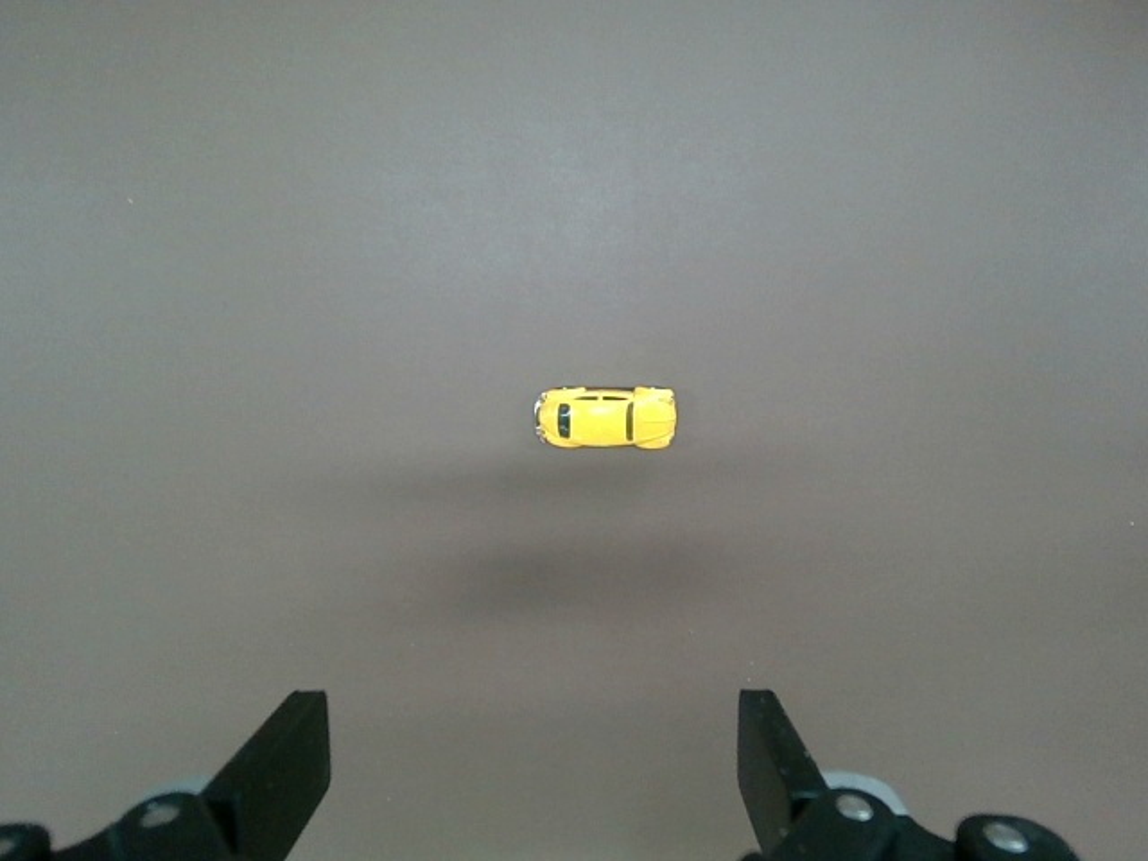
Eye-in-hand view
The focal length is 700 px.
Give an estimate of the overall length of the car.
10.9cm
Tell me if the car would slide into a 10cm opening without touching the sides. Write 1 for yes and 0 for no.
1
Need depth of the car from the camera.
52.3cm
